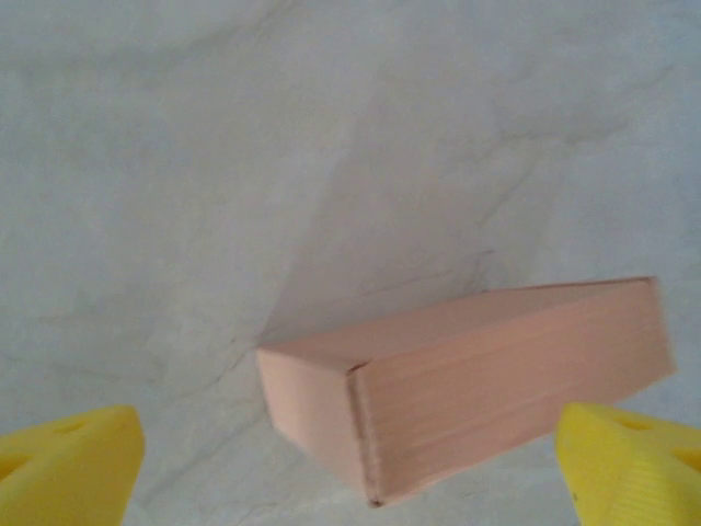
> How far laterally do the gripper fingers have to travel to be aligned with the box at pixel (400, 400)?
Right 1.6 cm
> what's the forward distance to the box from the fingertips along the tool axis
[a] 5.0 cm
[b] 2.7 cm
[b] 2.7 cm
